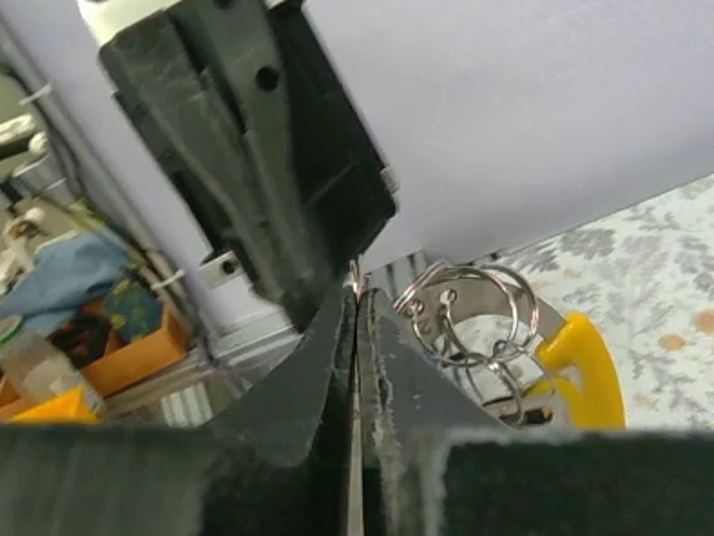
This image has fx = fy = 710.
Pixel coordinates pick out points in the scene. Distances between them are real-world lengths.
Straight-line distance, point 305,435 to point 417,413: 1.5 centimetres.
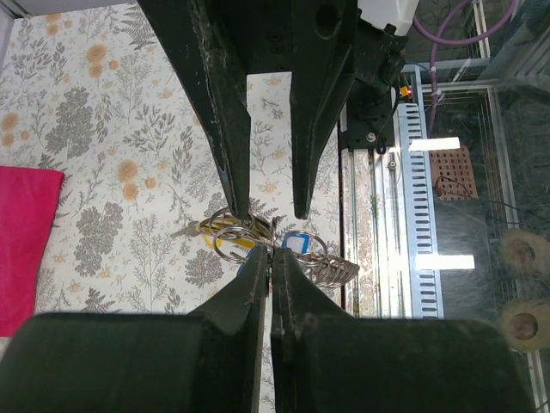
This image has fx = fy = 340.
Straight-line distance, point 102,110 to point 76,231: 23.3 centimetres.
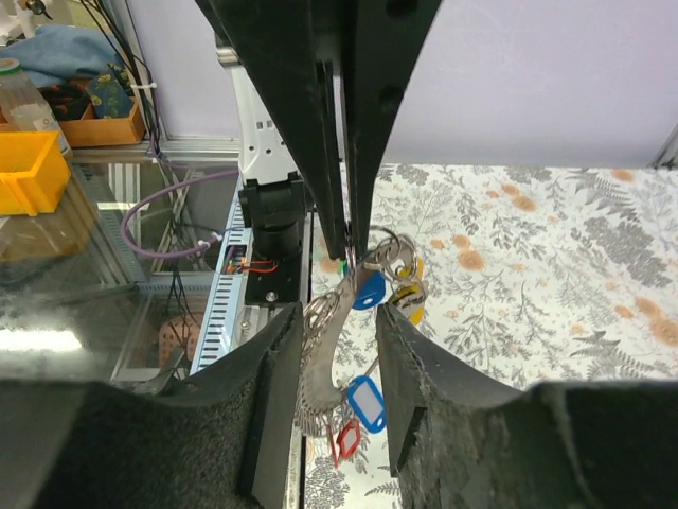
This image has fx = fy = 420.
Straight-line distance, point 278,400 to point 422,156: 80.6 centimetres.
